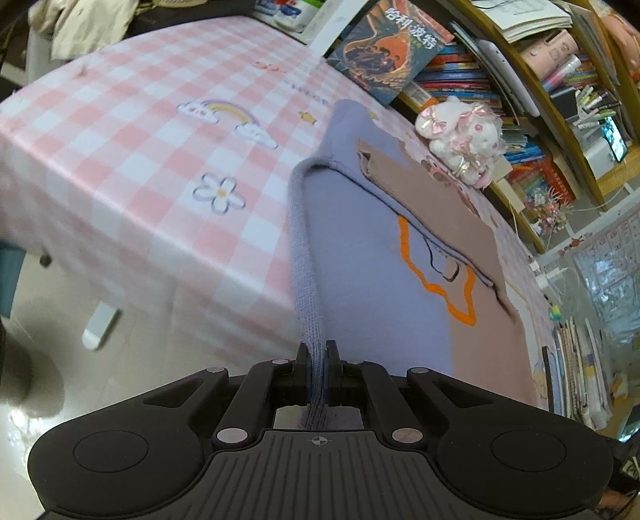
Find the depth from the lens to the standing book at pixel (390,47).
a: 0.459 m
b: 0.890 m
a
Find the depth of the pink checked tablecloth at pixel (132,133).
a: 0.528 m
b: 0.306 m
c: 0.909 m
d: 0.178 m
d
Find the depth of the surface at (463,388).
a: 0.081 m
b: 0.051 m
a
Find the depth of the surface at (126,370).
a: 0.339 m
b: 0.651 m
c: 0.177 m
b
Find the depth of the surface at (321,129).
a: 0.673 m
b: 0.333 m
b
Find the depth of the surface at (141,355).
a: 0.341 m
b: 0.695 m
b
